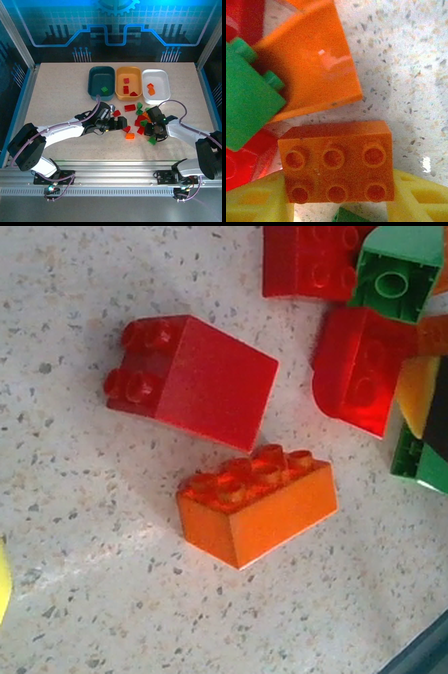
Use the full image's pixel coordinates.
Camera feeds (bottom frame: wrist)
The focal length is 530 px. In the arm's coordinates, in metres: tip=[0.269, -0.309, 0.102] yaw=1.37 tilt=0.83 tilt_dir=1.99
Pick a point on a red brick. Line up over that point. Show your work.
Red brick: pixel (196, 381)
Going straight down, the gripper lands at: (67, 478)
Gap right in the picture ≈ 0.027 m
Gap up in the picture ≈ 0.030 m
Picture right, in the arm's axes = (cos(yaw), sin(yaw)) = (cos(1.37), sin(1.37)) = (0.199, 0.980)
Picture up, in the arm's axes = (-sin(yaw), cos(yaw)) = (-0.980, 0.199)
Move = gap right × picture right + gap up × picture up = 0.027 × (0.199, 0.980) + 0.030 × (-0.980, 0.199) = (-0.024, 0.032) m
Goal = tip + move = (0.269, -0.309) + (-0.024, 0.032) = (0.245, -0.277) m
Length of the move = √((-0.024)² + 0.032²) = 0.040 m
Already lined up (within 0.02 m)? 0.040 ≥ 0.02, so no
